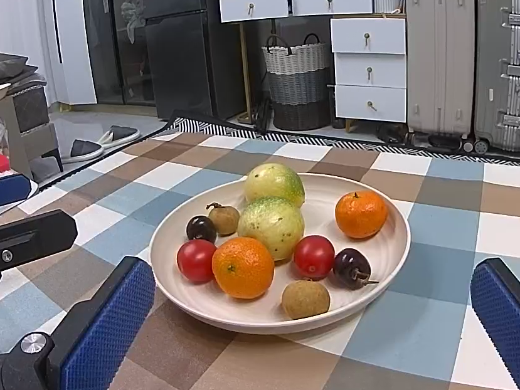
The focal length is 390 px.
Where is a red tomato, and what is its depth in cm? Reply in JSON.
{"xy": [313, 254], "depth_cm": 26.7}
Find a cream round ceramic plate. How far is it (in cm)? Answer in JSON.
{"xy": [387, 248], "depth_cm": 29.7}
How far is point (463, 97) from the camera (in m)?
1.970
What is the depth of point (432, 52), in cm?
196.1
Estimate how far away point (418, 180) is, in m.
0.425
